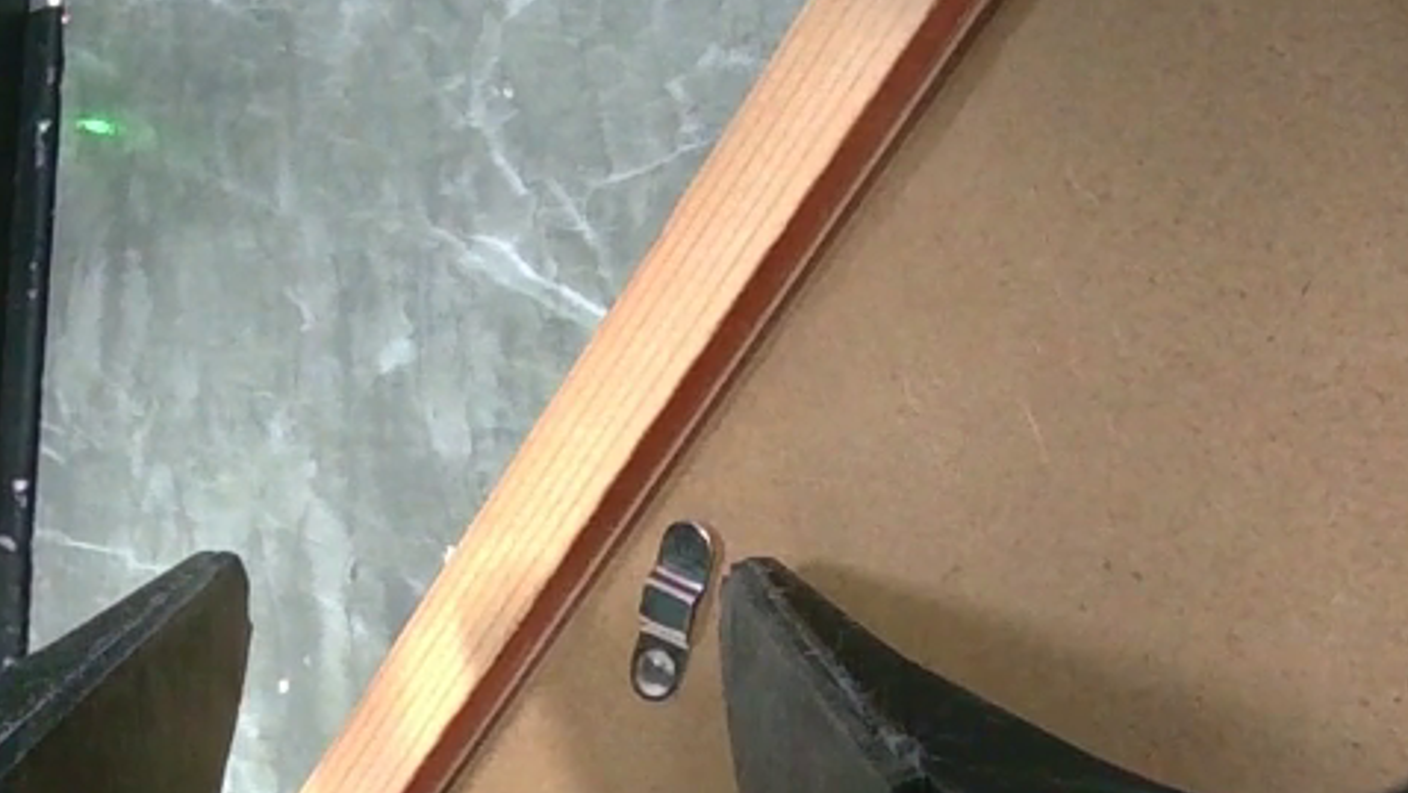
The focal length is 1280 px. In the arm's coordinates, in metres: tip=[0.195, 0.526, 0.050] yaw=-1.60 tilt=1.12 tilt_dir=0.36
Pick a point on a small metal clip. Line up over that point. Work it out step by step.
Small metal clip: pixel (687, 549)
Where the gripper would land: (565, 584)
Offset right in the picture: about 0.016 m
Offset up in the picture: about 0.004 m
Picture right, in the arm's axes = (cos(yaw), sin(yaw)) = (cos(-1.60), sin(-1.60)) = (-0.029, -1.000)
Picture up, in the arm's axes = (-sin(yaw), cos(yaw)) = (1.000, -0.029)
Move = offset right * picture right + offset up * picture up = 0.016 * (-0.029, -1.000) + 0.004 * (1.000, -0.029) = (0.004, -0.016) m
New position = tip + move = (0.195, 0.526) + (0.004, -0.016) = (0.199, 0.510) m
Distance to move = sqrt(0.004^2 + (-0.016)^2) = 0.016 m
Lined up before moving (within 0.02 m)? 0.016 < 0.02, so yes
